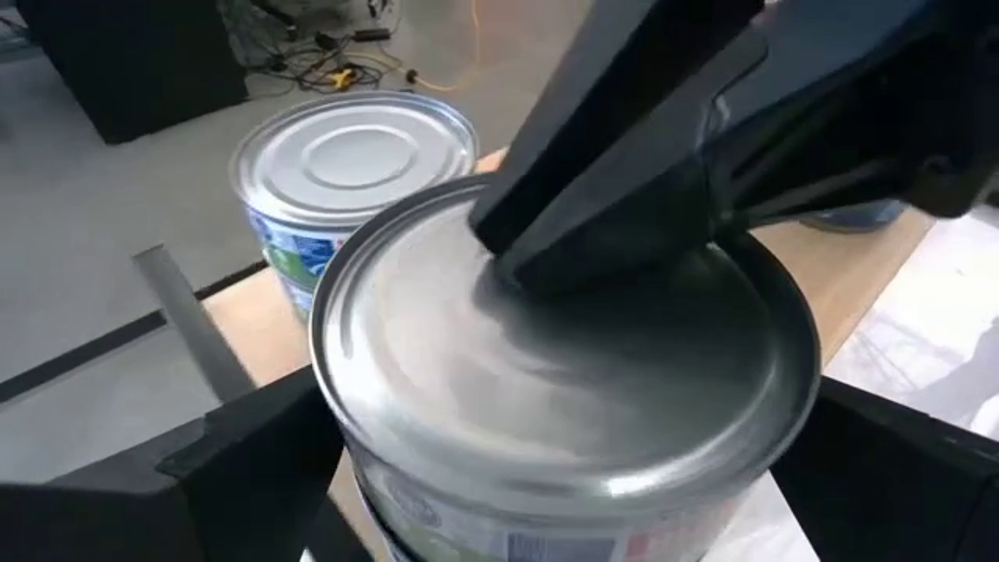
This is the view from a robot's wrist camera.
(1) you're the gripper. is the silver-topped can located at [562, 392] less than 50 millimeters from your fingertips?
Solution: Yes.
